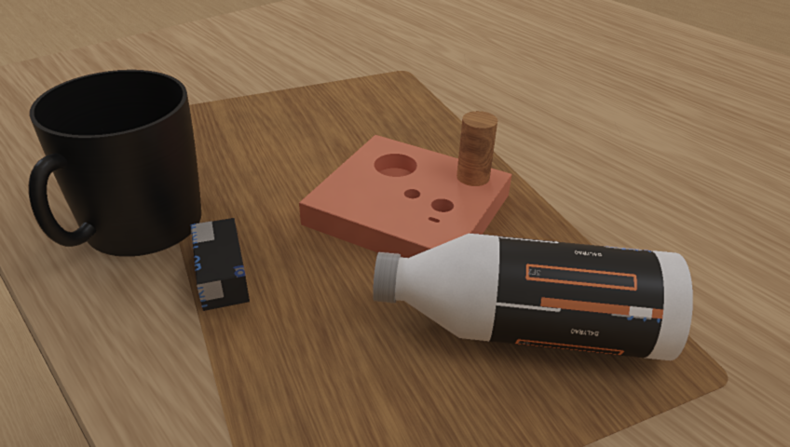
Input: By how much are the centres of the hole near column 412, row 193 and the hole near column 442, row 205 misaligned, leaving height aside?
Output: 2.6 cm
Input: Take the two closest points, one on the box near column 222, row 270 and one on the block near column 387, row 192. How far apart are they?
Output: 4.8 cm
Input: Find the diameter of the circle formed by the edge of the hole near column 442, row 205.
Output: 1.7 cm
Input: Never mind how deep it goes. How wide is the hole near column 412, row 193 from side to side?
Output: 1.3 cm
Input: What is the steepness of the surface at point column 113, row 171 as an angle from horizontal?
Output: 88 deg
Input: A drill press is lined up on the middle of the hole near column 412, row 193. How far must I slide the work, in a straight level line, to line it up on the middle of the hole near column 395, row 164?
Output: 4.2 cm
